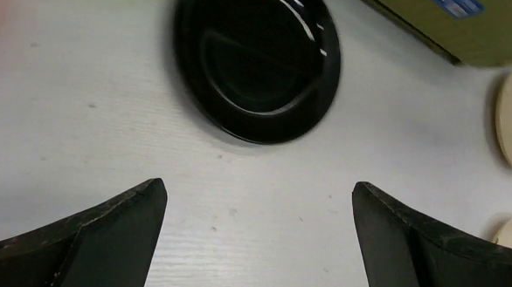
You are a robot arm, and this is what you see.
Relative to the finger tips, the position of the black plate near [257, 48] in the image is higher.
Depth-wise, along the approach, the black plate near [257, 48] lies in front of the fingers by 6.2 in.
